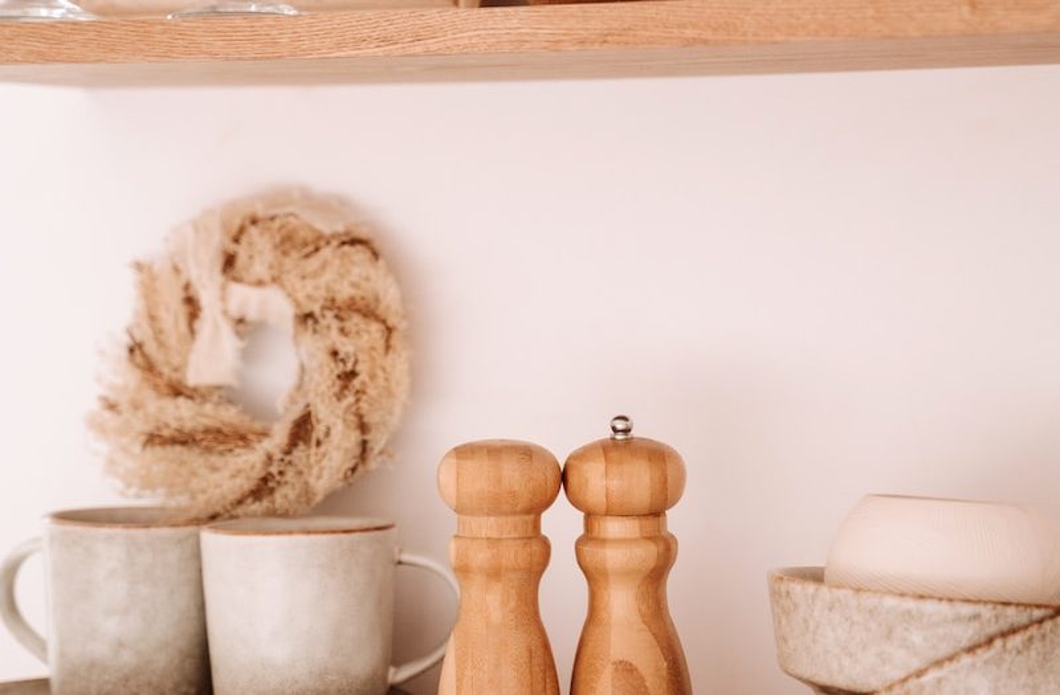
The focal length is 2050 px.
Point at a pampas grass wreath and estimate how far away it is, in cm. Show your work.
Pixel: (203, 358)
Opposite edges: (166, 501), (354, 215)
Apparent size = √((354 - 166)² + (501 - 215)²) = 342 px
Physical size ≈ 17.3 cm
Distance = focal length · physical size / apparent size = 2050 · 17.3 / 342 = 103.7 cm
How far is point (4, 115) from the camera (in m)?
1.095
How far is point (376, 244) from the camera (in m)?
1.049
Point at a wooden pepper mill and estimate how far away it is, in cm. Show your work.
Pixel: (627, 564)
Opposite edges: (622, 416), (632, 694)
Apparent size = √((632 - 622)² + (694 - 416)²) = 278 px
Physical size ≈ 12.0 cm
Distance = focal length · physical size / apparent size = 2050 · 12.0 / 278 = 88.5 cm
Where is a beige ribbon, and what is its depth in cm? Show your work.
Pixel: (221, 303)
Opposite edges: (202, 216), (237, 383)
Apparent size = √((237 - 202)² + (383 - 216)²) = 171 px
Physical size ≈ 8.7 cm
Distance = focal length · physical size / apparent size = 2050 · 8.7 / 171 = 104.3 cm
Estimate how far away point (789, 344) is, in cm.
102.5
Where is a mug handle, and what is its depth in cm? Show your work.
Pixel: (437, 650)
Opposite edges: (415, 675), (431, 560)
Apparent size = √((431 - 415)² + (675 - 560)²) = 116 px
Physical size ≈ 5.6 cm
Distance = focal length · physical size / apparent size = 2050 · 5.6 / 116 = 99.0 cm
